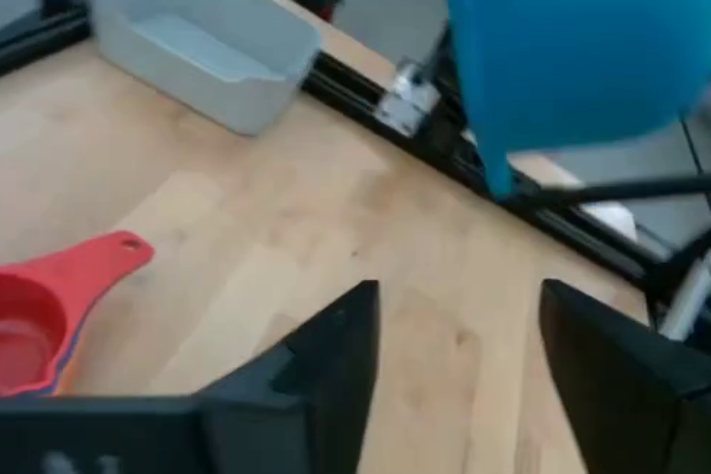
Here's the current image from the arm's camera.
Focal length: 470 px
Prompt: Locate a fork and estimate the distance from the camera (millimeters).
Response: No fork in view, so I can't say.

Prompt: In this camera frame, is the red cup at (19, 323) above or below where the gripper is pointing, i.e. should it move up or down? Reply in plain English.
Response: Needs to go down.

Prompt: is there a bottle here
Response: Nope

